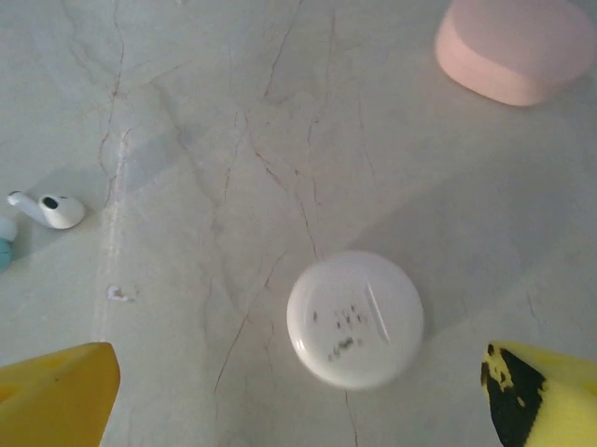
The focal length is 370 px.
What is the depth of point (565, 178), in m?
0.159
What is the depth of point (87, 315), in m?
0.146
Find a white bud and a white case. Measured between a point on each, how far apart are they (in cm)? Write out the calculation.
White bud: at (47, 209), depth: about 14.1 cm
White case: at (354, 318), depth: about 13.0 cm
Gap in the image plane: about 12.4 cm
Depth gap = 14.1 - 13.0 = 1.1 cm
Straight-line distance = sqrt(gap in the image plane^2 + depth gap^2) = sqrt(12.4^2 + 1.1^2) = 12.4 cm
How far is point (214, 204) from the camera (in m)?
0.155
